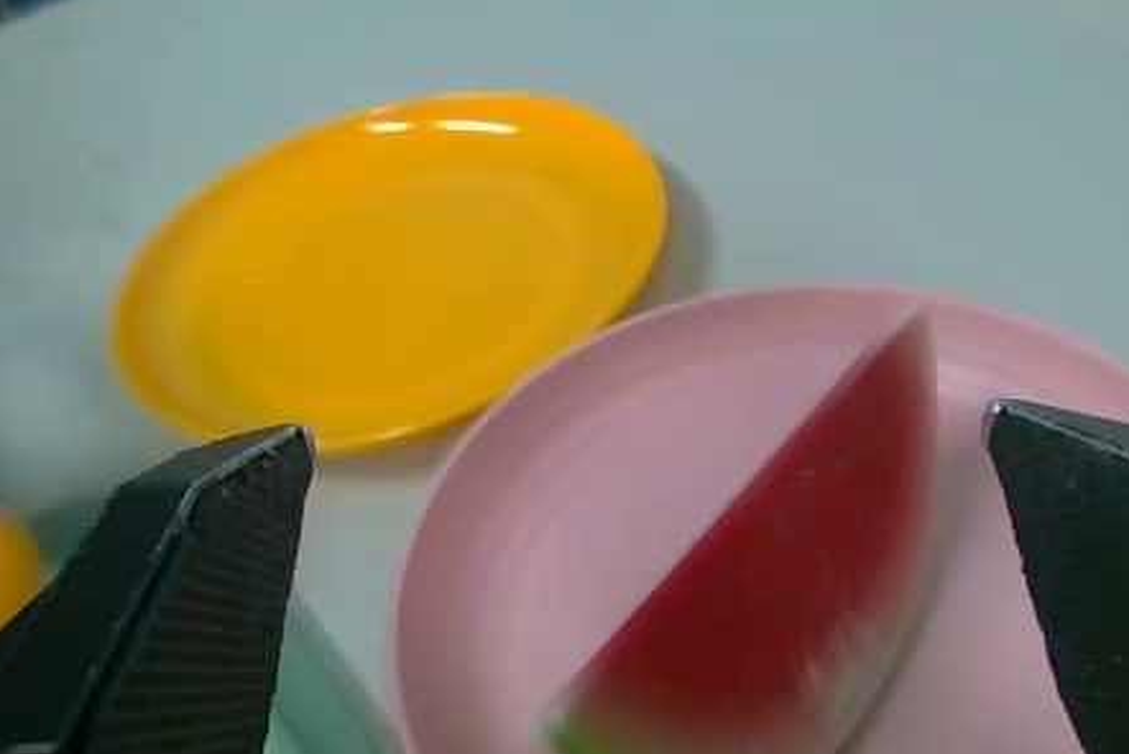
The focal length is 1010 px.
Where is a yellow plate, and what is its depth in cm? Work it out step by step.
Position in the image: (392, 264)
Edge pixels: (118, 363), (661, 182)
Apparent size = sqrt((661 - 118)^2 + (363 - 182)^2) = 572 px
Real size ≈ 19.3 cm
Depth = focal length * real size / apparent size = 1010 * 19.3 / 572 = 34.1 cm
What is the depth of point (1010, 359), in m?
0.264
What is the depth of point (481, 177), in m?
0.396
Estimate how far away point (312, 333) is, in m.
0.348
